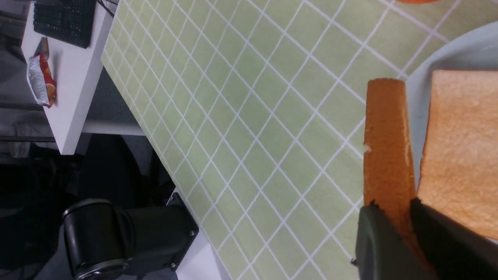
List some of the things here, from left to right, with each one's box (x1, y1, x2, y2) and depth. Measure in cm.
- red snack bag: [27, 38, 56, 108], 106.4 cm
- black keyboard: [33, 0, 96, 48], 94.3 cm
- orange object: [364, 79, 431, 271], 13.1 cm
- white plate: [406, 22, 498, 187], 26.2 cm
- bread slice: [418, 70, 498, 239], 24.6 cm

